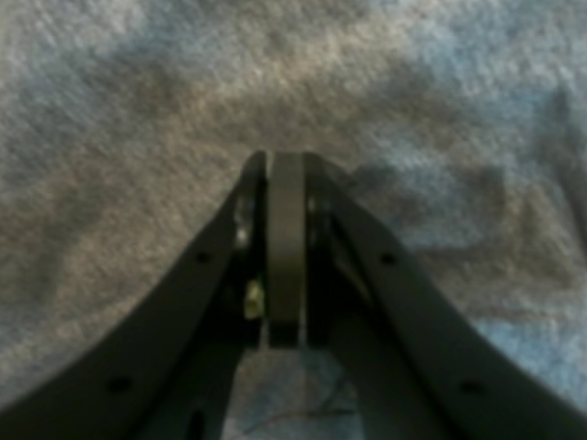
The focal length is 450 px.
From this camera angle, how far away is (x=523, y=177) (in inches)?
5.05

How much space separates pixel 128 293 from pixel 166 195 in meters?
0.04

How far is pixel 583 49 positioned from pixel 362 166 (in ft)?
0.22

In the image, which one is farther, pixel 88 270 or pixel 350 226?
pixel 88 270

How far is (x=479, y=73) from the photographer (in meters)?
0.12

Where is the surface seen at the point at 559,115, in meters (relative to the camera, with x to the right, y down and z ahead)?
(0.075, -0.030, 0.127)

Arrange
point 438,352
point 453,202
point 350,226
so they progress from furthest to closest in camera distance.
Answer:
point 453,202 → point 350,226 → point 438,352

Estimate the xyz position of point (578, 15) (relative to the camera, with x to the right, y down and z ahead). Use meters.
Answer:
(0.078, -0.056, 0.122)

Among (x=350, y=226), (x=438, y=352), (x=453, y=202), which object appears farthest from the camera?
(x=453, y=202)

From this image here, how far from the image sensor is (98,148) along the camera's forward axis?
5.38 inches

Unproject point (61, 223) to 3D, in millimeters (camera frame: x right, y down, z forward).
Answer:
(-73, 1, 142)

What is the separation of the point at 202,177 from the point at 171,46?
0.126ft

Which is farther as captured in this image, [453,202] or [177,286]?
[453,202]

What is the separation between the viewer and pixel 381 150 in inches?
5.08

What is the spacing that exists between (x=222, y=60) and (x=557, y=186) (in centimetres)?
10.4

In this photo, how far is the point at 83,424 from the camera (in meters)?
0.05

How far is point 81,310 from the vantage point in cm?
14.9

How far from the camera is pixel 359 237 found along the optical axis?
0.09 meters

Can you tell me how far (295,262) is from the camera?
0.09 metres

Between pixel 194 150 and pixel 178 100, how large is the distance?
0.01 m

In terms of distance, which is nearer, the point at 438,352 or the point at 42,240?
the point at 438,352

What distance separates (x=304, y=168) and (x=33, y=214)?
93mm

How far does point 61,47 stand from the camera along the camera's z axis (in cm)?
12.9
